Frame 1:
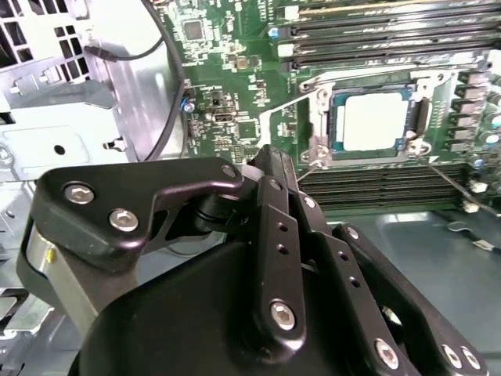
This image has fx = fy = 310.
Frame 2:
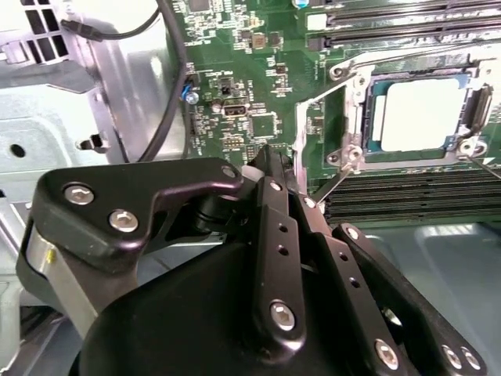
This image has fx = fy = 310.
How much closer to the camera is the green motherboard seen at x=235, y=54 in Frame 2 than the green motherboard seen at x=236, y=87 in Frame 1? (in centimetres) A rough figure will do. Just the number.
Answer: 5
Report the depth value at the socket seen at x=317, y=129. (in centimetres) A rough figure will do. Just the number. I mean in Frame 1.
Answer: 23
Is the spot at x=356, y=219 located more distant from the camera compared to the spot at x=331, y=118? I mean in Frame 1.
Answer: Yes
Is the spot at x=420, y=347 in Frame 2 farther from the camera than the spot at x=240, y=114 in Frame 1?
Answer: No
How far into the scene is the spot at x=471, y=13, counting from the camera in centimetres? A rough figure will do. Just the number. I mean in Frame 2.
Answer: 16
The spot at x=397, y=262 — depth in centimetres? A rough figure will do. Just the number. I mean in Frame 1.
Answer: 24
